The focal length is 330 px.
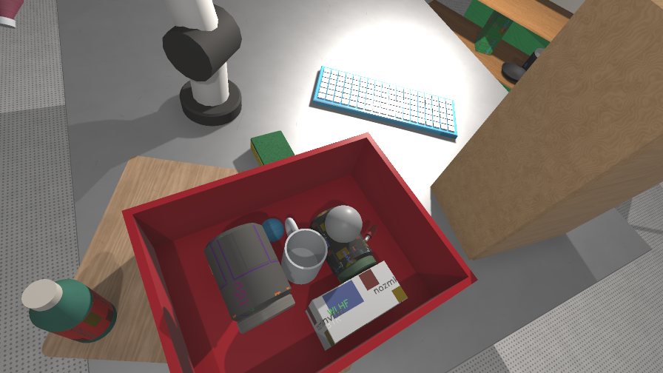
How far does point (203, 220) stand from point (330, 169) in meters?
0.238

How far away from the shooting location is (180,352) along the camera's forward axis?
15.45 inches

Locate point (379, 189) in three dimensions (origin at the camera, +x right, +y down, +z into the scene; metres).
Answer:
(0.089, 0.005, 0.608)

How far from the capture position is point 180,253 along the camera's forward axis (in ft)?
1.749

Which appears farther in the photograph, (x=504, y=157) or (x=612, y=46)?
(x=504, y=157)

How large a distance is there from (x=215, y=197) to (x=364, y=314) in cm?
27.7

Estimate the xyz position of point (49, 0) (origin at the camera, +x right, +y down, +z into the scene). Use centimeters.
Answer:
(-177.9, -117.3, 209.1)

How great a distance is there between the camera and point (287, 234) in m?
0.563

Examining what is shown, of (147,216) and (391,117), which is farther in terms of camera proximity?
(391,117)

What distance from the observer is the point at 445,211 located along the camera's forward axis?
26.67 inches

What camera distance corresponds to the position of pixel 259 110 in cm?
73.5

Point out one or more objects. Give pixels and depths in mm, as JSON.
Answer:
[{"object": "mug", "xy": [303, 253], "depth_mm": 570}, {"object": "ball", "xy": [273, 229], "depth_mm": 546}, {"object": "keyboard", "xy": [385, 102], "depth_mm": 808}, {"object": "jar", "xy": [248, 275], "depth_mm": 387}]

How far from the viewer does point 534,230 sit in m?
0.564

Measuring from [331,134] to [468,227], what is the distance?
341mm

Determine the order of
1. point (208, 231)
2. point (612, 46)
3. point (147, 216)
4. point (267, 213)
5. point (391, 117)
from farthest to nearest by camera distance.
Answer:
point (391, 117) → point (267, 213) → point (208, 231) → point (147, 216) → point (612, 46)

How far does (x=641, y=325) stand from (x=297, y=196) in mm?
2057

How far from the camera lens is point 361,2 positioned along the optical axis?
107.1 centimetres

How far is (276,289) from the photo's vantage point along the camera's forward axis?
0.392 meters
